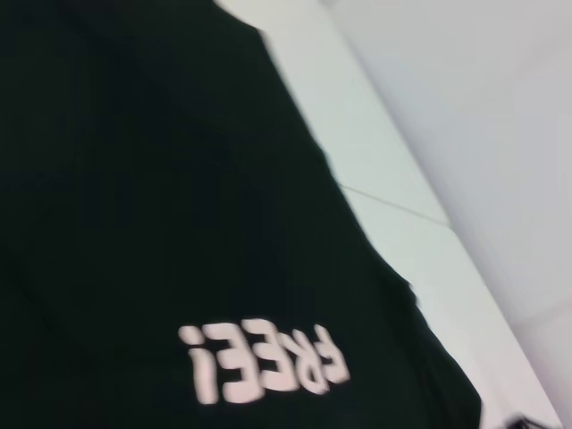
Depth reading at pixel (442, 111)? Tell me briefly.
Close to 1009 millimetres.
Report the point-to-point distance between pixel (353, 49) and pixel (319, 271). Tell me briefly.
About 734 millimetres, straight-line.
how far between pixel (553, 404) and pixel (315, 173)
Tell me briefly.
Estimated: 598 millimetres.
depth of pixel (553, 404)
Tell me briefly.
It's roughly 891 millimetres from the lens.
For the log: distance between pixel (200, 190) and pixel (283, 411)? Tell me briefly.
Looks like 179 millimetres.
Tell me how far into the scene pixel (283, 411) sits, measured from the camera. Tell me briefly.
That's 365 millimetres.
